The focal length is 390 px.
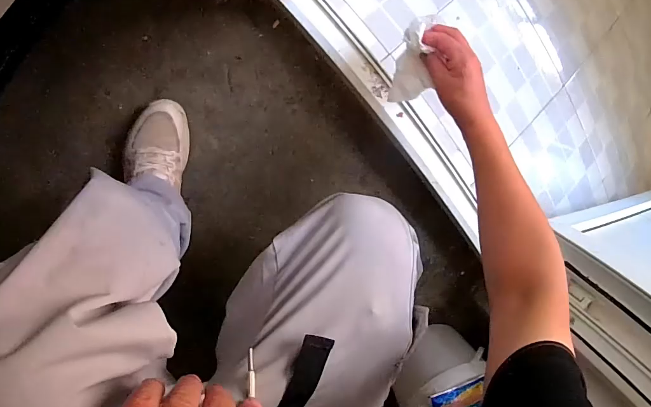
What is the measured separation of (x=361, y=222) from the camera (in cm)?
39.0

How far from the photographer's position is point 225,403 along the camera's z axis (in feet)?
0.74

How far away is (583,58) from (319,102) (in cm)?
62.0

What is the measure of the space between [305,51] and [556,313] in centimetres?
50.9

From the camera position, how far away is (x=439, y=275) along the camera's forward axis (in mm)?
755

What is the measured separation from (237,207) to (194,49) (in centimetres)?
26.7

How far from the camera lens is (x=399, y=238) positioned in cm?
39.9

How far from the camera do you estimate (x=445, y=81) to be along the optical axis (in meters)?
0.45

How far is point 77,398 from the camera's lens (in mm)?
173

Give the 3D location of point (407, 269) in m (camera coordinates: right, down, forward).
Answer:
(0.086, 0.069, 0.403)

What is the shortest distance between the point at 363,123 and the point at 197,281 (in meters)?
0.40

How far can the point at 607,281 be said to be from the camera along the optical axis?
0.55 meters

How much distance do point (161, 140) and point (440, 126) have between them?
461mm

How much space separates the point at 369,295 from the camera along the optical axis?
0.37m

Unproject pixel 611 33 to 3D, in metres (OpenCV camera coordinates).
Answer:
(0.713, -0.399, 0.708)

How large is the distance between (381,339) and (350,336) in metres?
0.04

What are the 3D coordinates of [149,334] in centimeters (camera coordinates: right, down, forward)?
(-12.5, 9.6, 25.2)

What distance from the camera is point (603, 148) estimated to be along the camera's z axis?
79.2 centimetres
